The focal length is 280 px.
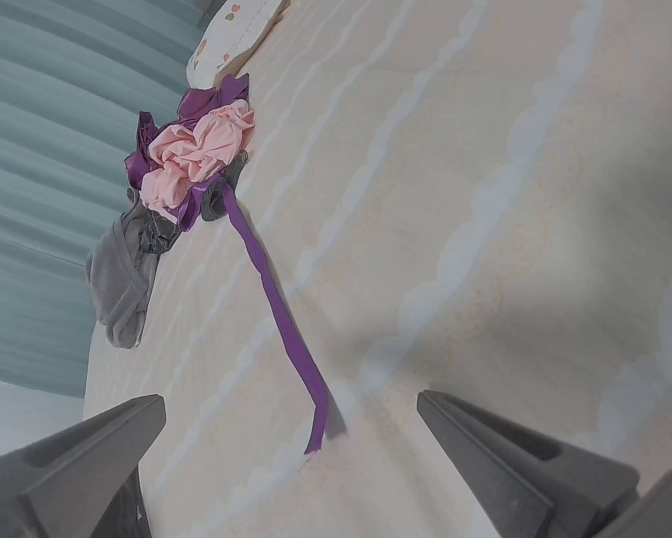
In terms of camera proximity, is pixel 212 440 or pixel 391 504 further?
pixel 212 440

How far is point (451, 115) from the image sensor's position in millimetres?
131

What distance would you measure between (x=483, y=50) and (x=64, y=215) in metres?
1.90

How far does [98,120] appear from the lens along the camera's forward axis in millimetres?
971

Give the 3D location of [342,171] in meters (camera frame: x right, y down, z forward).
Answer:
(0.006, -0.063, 0.175)

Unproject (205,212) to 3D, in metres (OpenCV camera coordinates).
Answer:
(-0.155, -0.068, 0.306)

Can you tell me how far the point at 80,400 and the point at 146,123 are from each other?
9.702 feet

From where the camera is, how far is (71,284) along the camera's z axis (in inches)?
52.05

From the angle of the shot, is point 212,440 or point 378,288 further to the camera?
point 212,440

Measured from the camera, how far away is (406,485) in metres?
0.10

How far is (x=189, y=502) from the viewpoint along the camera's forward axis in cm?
17.7

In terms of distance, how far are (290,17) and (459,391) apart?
59.4 centimetres

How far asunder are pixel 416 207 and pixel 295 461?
14.4 centimetres

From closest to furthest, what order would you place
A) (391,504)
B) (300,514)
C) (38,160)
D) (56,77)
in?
1. (391,504)
2. (300,514)
3. (56,77)
4. (38,160)

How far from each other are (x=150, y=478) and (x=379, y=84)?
0.47 metres

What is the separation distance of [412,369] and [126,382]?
53.3 centimetres

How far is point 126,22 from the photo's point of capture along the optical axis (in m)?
0.79

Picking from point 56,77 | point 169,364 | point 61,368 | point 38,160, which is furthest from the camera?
point 61,368

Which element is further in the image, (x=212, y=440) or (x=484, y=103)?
(x=212, y=440)

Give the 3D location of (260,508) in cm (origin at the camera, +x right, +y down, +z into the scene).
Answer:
(-3.9, 14.5, 13.2)

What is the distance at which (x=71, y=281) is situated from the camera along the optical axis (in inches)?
51.51

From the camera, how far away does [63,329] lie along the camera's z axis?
1.43m

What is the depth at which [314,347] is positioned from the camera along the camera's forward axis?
0.15 metres
